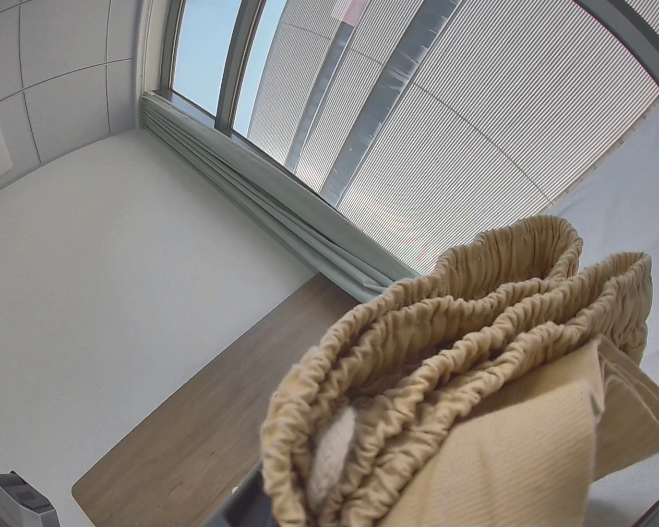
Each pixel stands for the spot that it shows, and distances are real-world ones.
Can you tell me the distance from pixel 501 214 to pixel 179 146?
1.933m

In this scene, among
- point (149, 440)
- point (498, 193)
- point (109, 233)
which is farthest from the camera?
point (109, 233)

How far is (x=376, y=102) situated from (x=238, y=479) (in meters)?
1.495

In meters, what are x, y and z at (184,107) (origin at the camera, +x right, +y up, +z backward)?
(-1.053, 1.196, -1.562)

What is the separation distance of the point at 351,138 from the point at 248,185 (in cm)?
59.5

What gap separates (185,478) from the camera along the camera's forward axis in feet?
1.797

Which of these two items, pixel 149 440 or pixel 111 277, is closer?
pixel 149 440

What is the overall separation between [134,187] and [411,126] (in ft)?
5.269

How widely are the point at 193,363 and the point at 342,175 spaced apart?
1044mm

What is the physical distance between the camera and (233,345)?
930 millimetres

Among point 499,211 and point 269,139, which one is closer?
point 499,211

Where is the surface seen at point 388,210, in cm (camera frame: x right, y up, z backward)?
(26.2, 23.8, -110.3)

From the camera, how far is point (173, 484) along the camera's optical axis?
1.696 feet

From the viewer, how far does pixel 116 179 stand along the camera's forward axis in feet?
4.347

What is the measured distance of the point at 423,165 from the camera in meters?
0.944

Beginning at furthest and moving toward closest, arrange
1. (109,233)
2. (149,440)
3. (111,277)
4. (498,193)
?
(109,233) > (111,277) > (498,193) > (149,440)

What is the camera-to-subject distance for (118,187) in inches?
50.59

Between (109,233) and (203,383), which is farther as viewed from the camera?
(109,233)

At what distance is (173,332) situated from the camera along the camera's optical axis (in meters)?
0.894

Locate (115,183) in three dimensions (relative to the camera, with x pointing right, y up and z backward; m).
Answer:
(-1.378, 0.580, -1.302)

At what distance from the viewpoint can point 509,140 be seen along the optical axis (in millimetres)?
730

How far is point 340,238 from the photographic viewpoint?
1157mm

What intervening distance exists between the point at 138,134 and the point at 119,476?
241.3cm
